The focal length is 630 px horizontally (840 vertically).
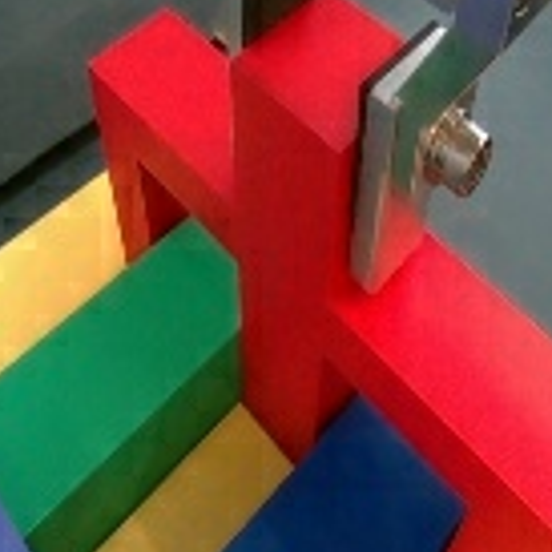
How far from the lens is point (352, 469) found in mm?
162

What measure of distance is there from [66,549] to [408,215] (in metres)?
0.112

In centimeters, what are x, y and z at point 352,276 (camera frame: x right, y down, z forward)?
(1.7, 0.0, 14.0)

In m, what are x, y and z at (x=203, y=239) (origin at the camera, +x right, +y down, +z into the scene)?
(-0.023, -0.008, 0.201)

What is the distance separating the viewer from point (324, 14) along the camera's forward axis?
5.45 inches

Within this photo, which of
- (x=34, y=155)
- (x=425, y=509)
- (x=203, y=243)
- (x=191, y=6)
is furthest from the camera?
(x=191, y=6)

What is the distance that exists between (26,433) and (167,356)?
0.040 m

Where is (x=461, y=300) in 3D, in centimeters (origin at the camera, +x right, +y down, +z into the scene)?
(4.2, 0.4, 14.4)

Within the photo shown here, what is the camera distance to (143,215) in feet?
0.685

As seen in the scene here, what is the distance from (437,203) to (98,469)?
0.730 feet

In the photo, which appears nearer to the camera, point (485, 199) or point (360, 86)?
point (360, 86)

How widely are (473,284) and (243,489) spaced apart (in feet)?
0.275

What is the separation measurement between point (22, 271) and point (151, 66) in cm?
8.5

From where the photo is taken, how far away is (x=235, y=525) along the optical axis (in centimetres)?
18.2

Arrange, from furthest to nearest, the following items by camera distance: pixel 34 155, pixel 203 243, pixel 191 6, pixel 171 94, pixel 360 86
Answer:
pixel 191 6, pixel 34 155, pixel 203 243, pixel 171 94, pixel 360 86

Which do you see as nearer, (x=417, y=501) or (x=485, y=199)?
(x=417, y=501)

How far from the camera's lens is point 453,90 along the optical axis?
0.379ft

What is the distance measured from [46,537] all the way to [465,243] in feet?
0.750

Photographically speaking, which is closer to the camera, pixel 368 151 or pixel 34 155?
pixel 368 151

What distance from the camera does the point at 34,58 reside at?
327 mm

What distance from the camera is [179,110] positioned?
17.4 centimetres

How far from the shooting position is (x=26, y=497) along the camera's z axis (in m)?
0.156

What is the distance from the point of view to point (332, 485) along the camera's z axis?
0.523 feet
